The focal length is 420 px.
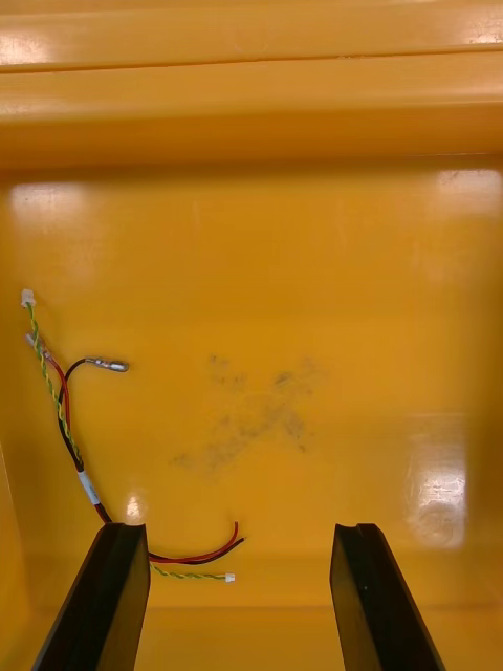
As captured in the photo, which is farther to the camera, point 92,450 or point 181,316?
point 92,450

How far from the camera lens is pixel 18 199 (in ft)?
0.66

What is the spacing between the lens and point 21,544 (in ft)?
0.82

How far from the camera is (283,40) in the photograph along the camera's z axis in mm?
124

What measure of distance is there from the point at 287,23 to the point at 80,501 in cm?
25.0

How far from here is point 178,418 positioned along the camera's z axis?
0.23 m

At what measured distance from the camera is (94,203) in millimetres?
200

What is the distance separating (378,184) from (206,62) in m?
0.10

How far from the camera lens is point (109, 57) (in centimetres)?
12.6

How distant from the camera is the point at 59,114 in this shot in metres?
0.13

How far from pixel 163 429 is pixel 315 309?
0.10 meters

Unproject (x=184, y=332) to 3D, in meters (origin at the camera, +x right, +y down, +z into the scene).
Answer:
(-0.030, -0.001, 0.215)

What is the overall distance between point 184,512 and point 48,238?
168 mm

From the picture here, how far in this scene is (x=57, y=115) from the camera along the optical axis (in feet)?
0.43

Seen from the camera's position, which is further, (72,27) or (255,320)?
(255,320)

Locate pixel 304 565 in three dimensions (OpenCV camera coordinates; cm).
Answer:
(3.8, 14.1, 25.1)

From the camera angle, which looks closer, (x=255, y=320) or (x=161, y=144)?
(x=161, y=144)

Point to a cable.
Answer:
(66, 419)
